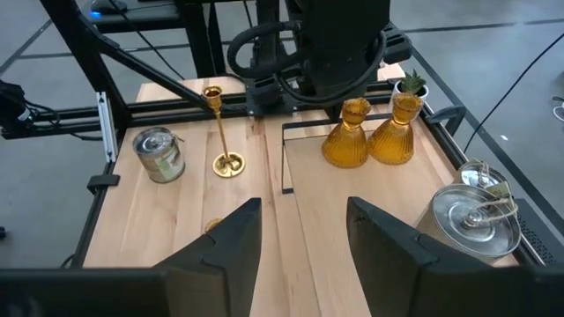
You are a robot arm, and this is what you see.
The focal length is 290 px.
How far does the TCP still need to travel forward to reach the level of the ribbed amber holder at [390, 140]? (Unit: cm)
30.2 centimeters

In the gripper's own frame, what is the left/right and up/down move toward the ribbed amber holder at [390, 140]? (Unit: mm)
right: 150 millimeters; down: 63 millimeters

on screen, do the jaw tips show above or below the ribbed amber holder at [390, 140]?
below

